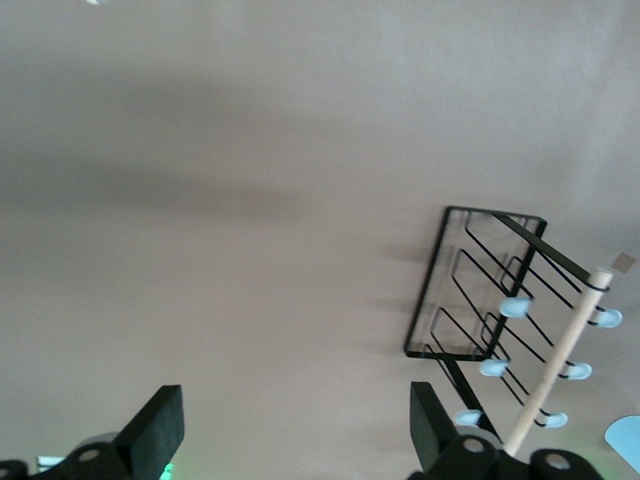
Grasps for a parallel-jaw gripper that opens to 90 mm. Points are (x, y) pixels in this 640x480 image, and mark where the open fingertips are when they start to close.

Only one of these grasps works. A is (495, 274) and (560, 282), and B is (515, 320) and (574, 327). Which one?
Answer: B

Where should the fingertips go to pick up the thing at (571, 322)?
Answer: [[529, 333], [553, 333]]

